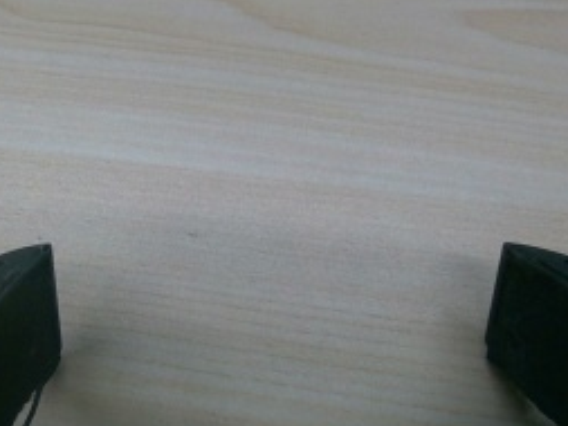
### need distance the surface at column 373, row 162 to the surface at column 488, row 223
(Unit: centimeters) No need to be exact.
About 3 centimeters.

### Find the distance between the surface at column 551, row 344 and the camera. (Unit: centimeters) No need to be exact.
The surface at column 551, row 344 sits about 8 centimeters away.

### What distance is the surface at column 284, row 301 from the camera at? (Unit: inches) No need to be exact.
Around 4 inches.

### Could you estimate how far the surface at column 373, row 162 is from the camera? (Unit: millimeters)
Roughly 126 millimeters from the viewpoint.

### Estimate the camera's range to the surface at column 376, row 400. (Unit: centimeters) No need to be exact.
About 10 centimeters.

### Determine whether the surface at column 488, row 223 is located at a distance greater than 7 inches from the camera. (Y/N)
N

